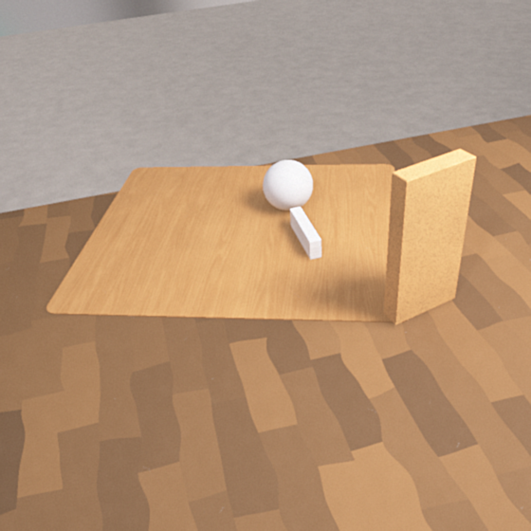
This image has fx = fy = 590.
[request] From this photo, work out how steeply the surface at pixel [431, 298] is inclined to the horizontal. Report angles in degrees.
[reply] 90
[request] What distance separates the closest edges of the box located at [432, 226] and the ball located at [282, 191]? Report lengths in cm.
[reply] 21.3
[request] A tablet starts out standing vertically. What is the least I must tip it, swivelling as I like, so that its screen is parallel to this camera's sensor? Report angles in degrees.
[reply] 37
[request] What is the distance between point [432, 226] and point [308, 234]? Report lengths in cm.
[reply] 18.4
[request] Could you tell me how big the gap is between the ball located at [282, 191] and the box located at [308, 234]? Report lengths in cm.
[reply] 1.4
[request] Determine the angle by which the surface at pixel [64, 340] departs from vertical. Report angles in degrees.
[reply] 90
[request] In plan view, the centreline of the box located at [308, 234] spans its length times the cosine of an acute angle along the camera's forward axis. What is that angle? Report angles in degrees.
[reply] 12
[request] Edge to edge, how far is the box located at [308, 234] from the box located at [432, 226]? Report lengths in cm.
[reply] 12.2
